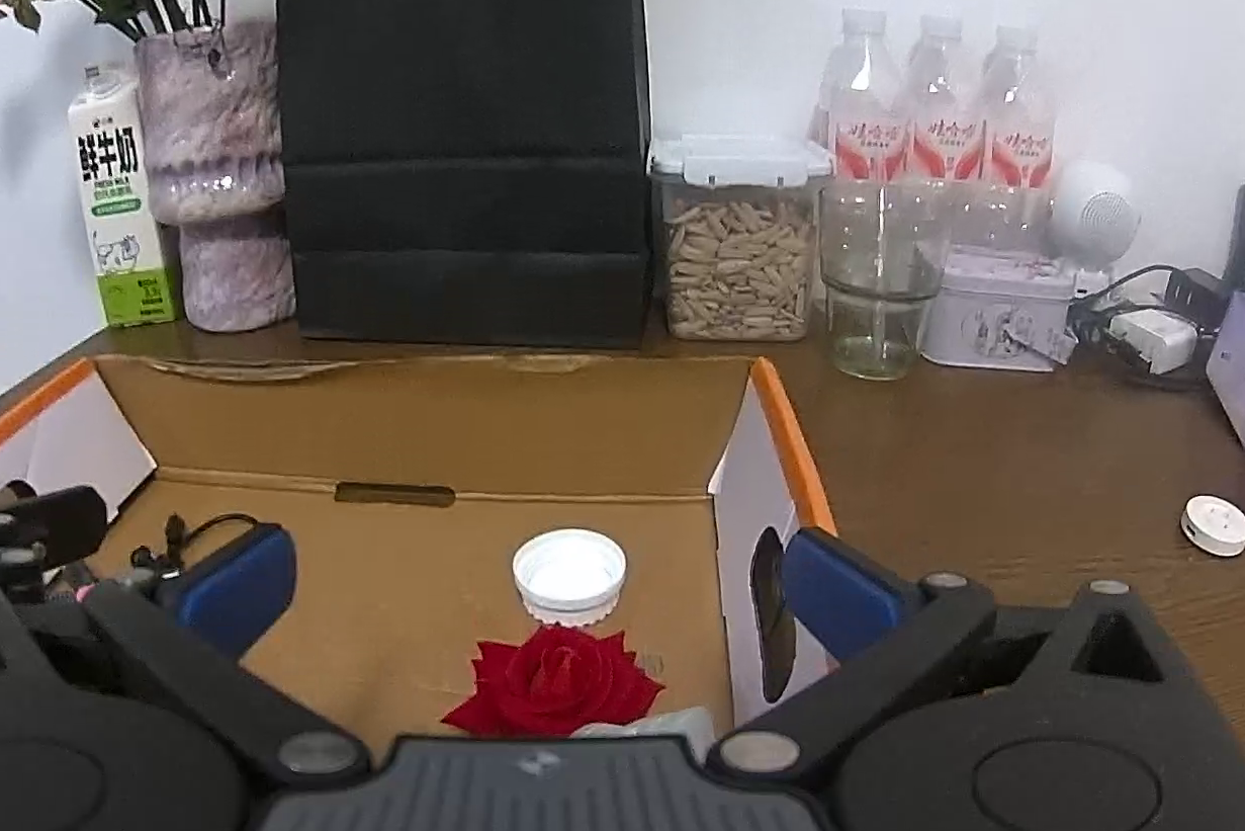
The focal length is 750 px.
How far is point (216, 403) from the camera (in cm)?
34.2
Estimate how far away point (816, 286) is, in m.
0.493
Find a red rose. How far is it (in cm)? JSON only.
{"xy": [551, 676], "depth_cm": 19.9}
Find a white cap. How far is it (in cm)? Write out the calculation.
Location: (570, 569)
Opposite edges: (513, 578), (626, 578)
Size in the image = 626 - 513 = 113 px
Real size ≈ 4.1 cm
Distance from the camera = focal length * real size / size in the image = 750 * 4.1 / 113 = 27.2 cm
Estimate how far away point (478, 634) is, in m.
0.263
